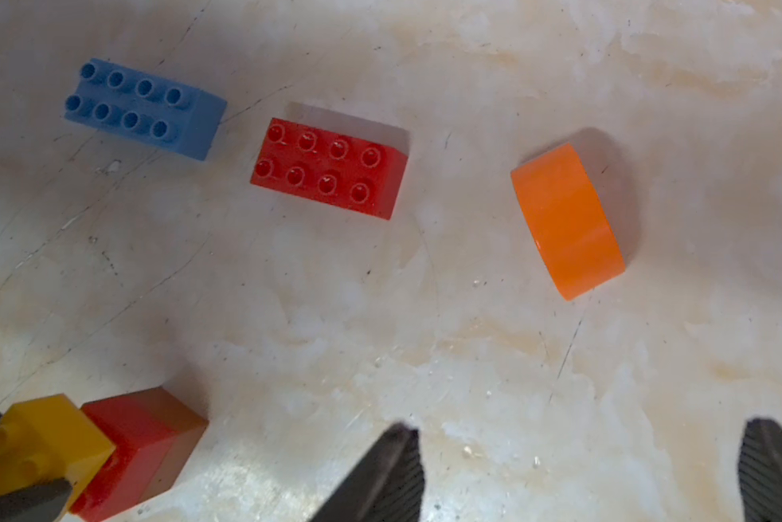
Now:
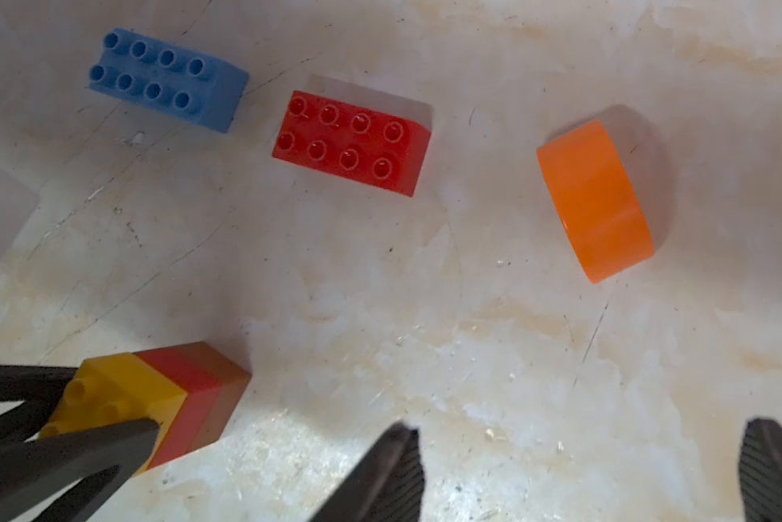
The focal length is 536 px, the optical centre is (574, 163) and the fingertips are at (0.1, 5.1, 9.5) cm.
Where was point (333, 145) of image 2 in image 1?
[311, 171]
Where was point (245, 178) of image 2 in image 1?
[223, 205]
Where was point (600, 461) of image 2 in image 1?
[575, 474]
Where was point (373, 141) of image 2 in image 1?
[350, 166]
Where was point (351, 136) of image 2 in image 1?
[329, 162]
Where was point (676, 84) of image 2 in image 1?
[644, 106]
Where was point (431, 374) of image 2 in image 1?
[409, 394]
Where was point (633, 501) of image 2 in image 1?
[608, 513]
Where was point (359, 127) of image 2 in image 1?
[337, 152]
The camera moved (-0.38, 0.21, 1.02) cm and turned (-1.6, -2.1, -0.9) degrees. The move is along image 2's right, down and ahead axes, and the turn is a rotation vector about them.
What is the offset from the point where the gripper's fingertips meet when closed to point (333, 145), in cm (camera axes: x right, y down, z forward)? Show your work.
Match in image 1: (311, 171)
Lens distortion: small
Corrected for the turn = (311, 171) rotated by (1.6, 2.1, 0.9) degrees = (335, 152)
Disparity in y = 152 - 145 = 7 px, too small to triangulate
Depth by eye ≈ 25.2 cm
Right of the camera = (x - centre x) * depth / focal length = (333 - 574) * 25.2 / 536 = -11.3 cm
Down from the camera = (y - centre y) * depth / focal length = (145 - 163) * 25.2 / 536 = -0.8 cm
From the fingertips = (right, down, depth) - fingertips = (-11.3, -0.8, 25.2) - (0.1, 5.1, 9.5) = (-11.4, -5.9, 15.7) cm
Between the fingers? no
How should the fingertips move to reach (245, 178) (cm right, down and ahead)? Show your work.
Match in image 1: (223, 205)
Lens distortion: small
Corrected for the turn = (223, 205) rotated by (1.6, 2.1, 0.9) degrees = (250, 184)
Disparity in y = 184 - 178 = 6 px, too small to triangulate
Depth by eye ≈ 27.2 cm
Right of the camera = (x - centre x) * depth / focal length = (245 - 574) * 27.2 / 536 = -16.7 cm
Down from the camera = (y - centre y) * depth / focal length = (178 - 163) * 27.2 / 536 = 0.8 cm
From the fingertips = (right, down, depth) - fingertips = (-16.7, 0.8, 27.2) - (0.1, 5.1, 9.5) = (-16.8, -4.3, 17.7) cm
Between the fingers? no
